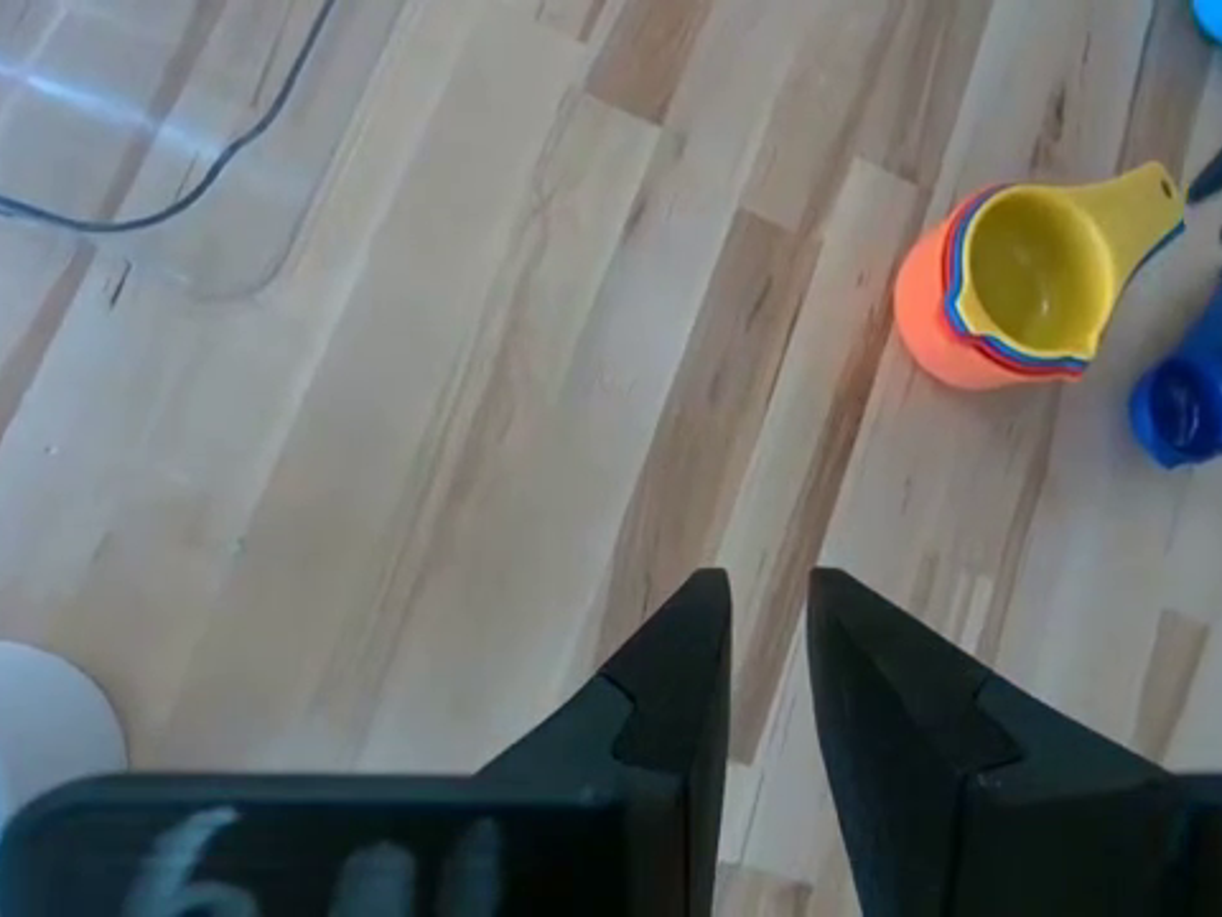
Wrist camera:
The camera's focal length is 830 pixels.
Sweeping your eyes across from the left edge, would the yellow cup at (x=1014, y=276) be seen before or after the midpoint?
Answer:
After.
The blue cup at (x=1190, y=390) would fall on which page of a book spread, left or right, if the image is printed mirrored?
Answer:
Left.
If the yellow cup at (x=1014, y=276) slid sideways at a constant speed, which way, left or right, would get it out of the photo later?
Answer:
Left.
If you were moving the blue cup at (x=1190, y=390) instead, would you move it left or right, as the camera sees it, to put it dead centre?
Answer:
Left.
